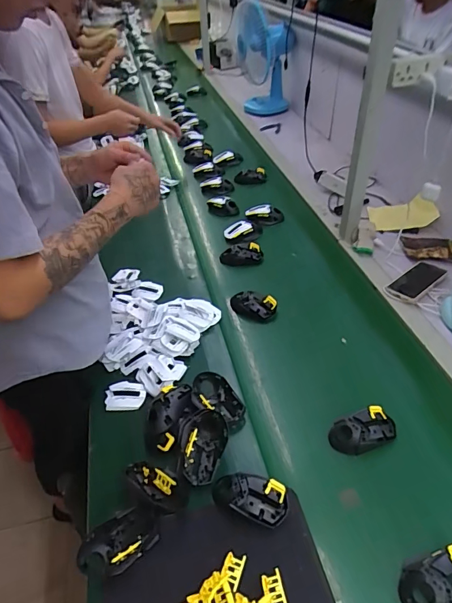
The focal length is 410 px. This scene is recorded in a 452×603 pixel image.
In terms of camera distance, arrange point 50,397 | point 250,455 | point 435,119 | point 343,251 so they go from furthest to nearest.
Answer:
point 343,251 > point 435,119 > point 50,397 > point 250,455

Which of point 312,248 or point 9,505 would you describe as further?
point 9,505

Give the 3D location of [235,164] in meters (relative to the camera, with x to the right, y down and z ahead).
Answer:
(0.040, -0.581, 1.716)

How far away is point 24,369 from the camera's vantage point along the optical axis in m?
0.724

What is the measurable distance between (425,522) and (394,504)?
0.162 ft

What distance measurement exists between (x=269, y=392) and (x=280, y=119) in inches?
68.21

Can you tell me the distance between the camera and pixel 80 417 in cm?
85.5

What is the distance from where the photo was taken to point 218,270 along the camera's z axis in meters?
1.146

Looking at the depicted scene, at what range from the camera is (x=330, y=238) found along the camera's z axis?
1232 mm

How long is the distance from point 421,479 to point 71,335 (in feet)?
2.188

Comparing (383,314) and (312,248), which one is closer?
(383,314)

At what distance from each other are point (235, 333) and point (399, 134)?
90.3 centimetres

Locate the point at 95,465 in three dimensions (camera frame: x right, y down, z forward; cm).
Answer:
(-23.0, 28.9, 71.5)

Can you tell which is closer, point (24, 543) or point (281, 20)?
point (24, 543)

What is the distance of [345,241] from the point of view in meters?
1.195

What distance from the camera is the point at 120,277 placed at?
1.133 m

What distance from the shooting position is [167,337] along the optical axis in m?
0.903

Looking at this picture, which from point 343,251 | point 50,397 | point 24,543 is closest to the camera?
point 50,397

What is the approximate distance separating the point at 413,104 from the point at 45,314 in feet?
3.908

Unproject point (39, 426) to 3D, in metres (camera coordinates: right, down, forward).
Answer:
(-0.415, 0.278, 0.903)

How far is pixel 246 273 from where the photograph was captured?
112.1 cm

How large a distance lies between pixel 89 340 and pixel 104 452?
213 millimetres

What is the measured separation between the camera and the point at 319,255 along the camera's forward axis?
116.2 cm
